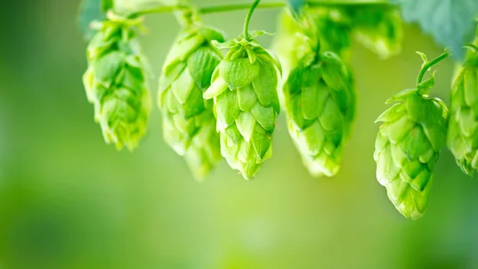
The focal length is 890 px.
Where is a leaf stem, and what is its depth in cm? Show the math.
Pixel: (268, 4)
Edges: (129, 15), (387, 1)
Apparent span = √((387 − 129)² + (15 − 1)²) = 258 px
Physical span ≈ 8.5 cm
Distance from the camera = focal length × physical span ÷ apparent span = 890 × 8.5 ÷ 258 = 29.3 cm
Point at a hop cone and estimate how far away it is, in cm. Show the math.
Pixel: (191, 101)
Edges: (190, 28), (195, 177)
Apparent span = √((195 − 190)² + (177 − 28)²) = 149 px
Physical span ≈ 4.5 cm
Distance from the camera = focal length × physical span ÷ apparent span = 890 × 4.5 ÷ 149 = 26.9 cm
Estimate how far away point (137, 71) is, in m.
0.276
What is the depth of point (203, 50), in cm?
26.4
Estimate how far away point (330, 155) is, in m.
0.267
